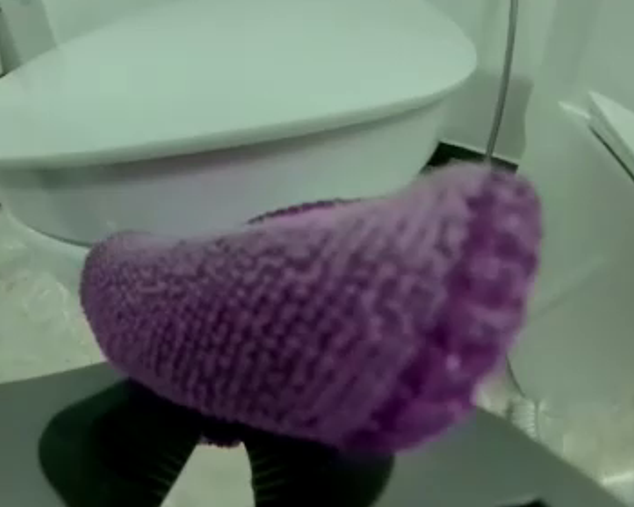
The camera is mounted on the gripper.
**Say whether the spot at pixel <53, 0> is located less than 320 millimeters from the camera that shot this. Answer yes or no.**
No

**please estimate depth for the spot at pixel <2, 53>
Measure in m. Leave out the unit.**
0.354

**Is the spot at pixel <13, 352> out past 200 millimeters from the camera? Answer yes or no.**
Yes

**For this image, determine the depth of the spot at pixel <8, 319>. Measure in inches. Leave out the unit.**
14.7

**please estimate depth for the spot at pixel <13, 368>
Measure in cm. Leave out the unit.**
32.5

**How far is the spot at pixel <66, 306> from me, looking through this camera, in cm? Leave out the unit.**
44.1

